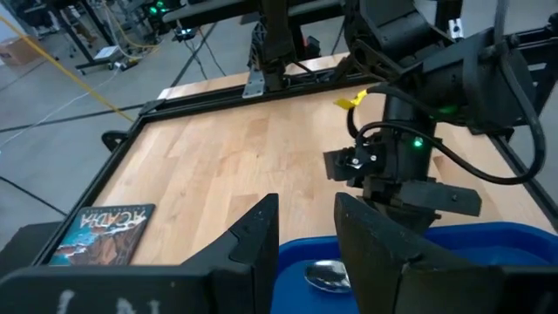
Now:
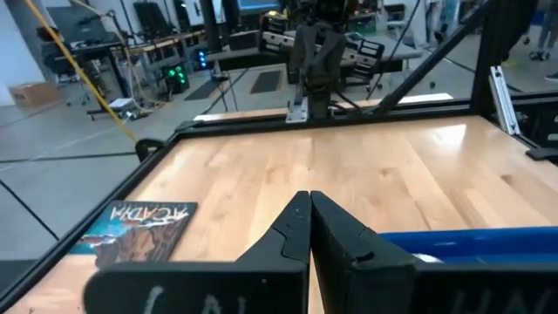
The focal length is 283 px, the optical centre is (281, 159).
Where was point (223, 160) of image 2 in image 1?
[182, 148]
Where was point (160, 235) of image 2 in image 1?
[122, 242]
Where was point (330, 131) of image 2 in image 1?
[285, 104]
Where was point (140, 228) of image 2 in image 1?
[106, 235]
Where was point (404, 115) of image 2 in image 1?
[360, 79]
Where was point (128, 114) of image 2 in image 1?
[117, 65]
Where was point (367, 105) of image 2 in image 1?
[325, 67]
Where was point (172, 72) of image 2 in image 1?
[153, 10]
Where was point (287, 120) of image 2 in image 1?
[243, 95]
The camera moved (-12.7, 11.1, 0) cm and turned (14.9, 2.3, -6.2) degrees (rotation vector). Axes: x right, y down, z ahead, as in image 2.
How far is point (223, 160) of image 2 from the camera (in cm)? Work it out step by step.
Match in image 1: (182, 148)
Lens distortion: small
Corrected for the turn = (182, 148) rotated by (-14.9, -2.3, 6.2) degrees = (165, 211)
Parallax in x = 165 - 223 = -58 px
Pixels from centre = 165 - 281 = -116 px
Depth = (focal length × move right - pixels from centre × move ahead) / parallax = (283 × (-12.7) - (-116) × 0) / (-58) = (-3594.1 - 0) / (-58) = -3594.1 / (-58) = 62.0 cm
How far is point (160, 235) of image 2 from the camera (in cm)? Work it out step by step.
Match in image 1: (122, 242)
Lens distortion: small
Corrected for the turn = (122, 242) rotated by (-14.9, -2.3, 6.2) degrees = (74, 312)
Parallax in x = 74 - 160 = -86 px
Pixels from centre = 74 - 281 = -207 px
Depth = (focal length × move right - pixels from centre × move ahead) / parallax = (283 × (-12.7) - (-207) × 0) / (-86) = (-3594.1 - 0) / (-86) = -3594.1 / (-86) = 41.8 cm
